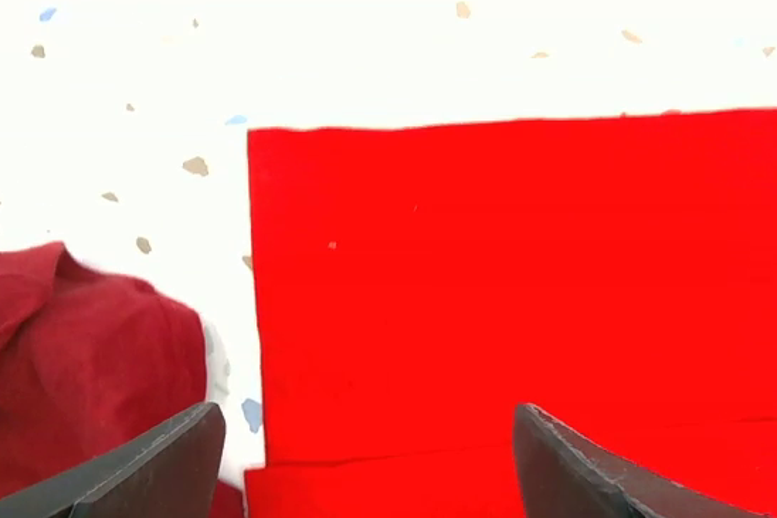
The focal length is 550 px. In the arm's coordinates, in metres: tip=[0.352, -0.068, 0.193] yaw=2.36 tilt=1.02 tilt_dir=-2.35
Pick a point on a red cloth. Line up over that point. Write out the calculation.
Red cloth: pixel (628, 276)
Where the gripper would land: (378, 419)
Error right in the picture ≈ 0.153 m
Error up in the picture ≈ 0.086 m
Picture right, in the arm's axes = (cos(yaw), sin(yaw)) = (cos(2.36), sin(2.36)) = (-0.710, 0.704)
Picture up, in the arm's axes = (-sin(yaw), cos(yaw)) = (-0.704, -0.710)
Move = error right · picture right + error up · picture up = 0.153 · (-0.710, 0.704) + 0.086 · (-0.704, -0.710) = (-0.169, 0.047) m
Target = tip + move = (0.352, -0.068) + (-0.169, 0.047) = (0.183, -0.021) m
Distance to move = √((-0.169)² + 0.047²) = 0.175 m
Lined up before the move (within 0.02 m)? 0.175 ≥ 0.02, so no
